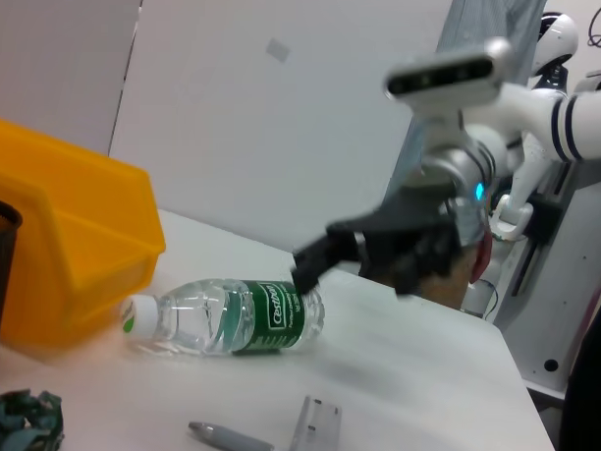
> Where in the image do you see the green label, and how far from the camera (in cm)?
(277, 315), 50 centimeters
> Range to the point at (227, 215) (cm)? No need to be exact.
The point at (227, 215) sits about 88 centimeters away.
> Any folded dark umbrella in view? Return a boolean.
False
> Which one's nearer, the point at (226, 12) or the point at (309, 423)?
Pretty sure it's the point at (309, 423).
